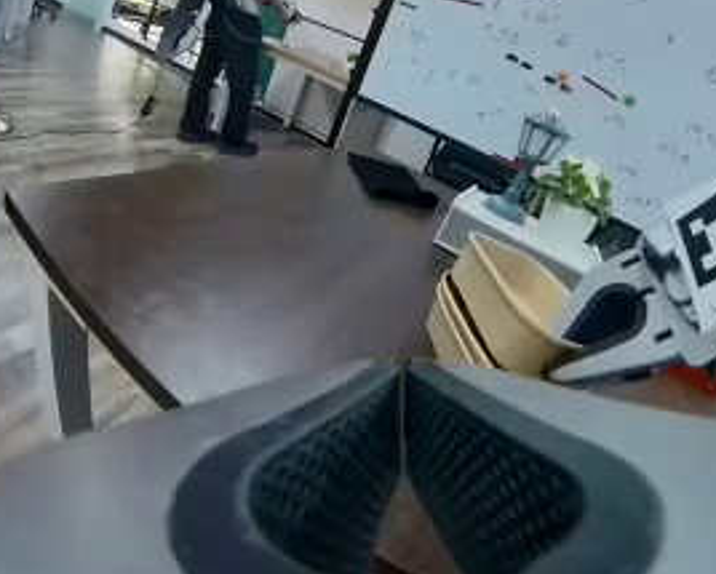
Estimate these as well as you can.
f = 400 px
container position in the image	<500, 316>
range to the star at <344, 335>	Star not found
